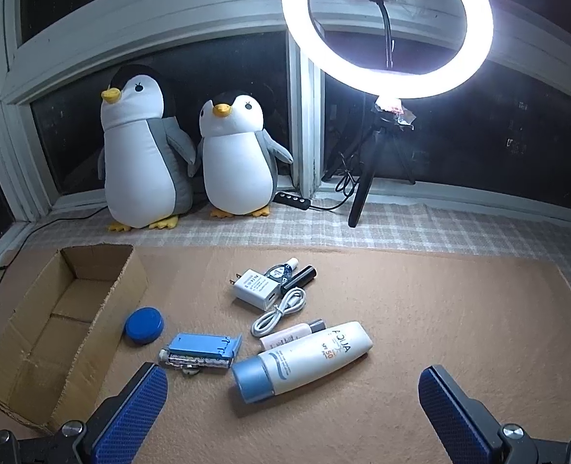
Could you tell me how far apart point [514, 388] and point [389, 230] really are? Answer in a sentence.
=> I'd say 31.3 cm.
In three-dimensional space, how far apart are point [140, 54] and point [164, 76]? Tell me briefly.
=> approx 7.3 cm
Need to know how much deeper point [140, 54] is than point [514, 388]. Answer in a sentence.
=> That's about 22.2 cm.
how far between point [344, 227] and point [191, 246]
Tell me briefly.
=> Approximately 24.7 cm.
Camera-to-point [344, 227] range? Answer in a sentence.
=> The camera is 48.4 cm from point [344, 227].
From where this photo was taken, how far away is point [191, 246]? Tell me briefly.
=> Roughly 45.7 cm.
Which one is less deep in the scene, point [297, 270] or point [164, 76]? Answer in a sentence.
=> Point [297, 270] is closest.
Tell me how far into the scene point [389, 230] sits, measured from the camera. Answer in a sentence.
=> It's about 47.6 cm away.
